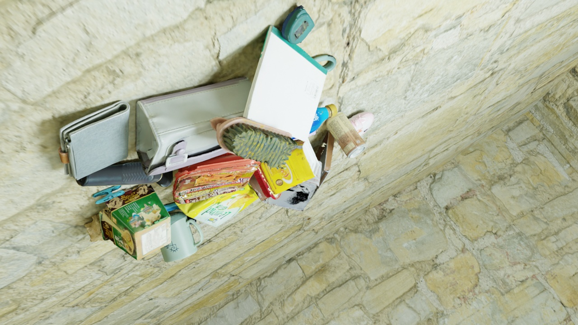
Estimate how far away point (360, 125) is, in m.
1.169
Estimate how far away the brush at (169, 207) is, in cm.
94.1
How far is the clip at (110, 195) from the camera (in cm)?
79.4
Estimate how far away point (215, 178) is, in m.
0.802
